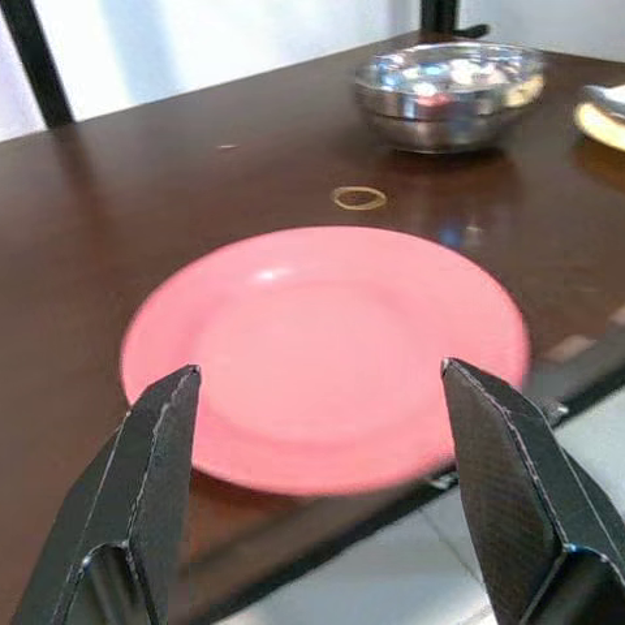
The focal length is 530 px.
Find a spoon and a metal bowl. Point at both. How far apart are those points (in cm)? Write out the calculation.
Spoon: pixel (620, 110), depth ≈ 44.4 cm
Metal bowl: pixel (426, 111), depth ≈ 42.2 cm
Gap across the image ≈ 17.0 cm
Depth gap = 44.4 − 42.2 = 2.2 cm
Straight-line distance = √(gap across the image² + depth gap²) = √(17.0² + 2.2²) = 17.1 cm
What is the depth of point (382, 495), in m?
0.208
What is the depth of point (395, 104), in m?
0.424
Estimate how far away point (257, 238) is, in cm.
34.9
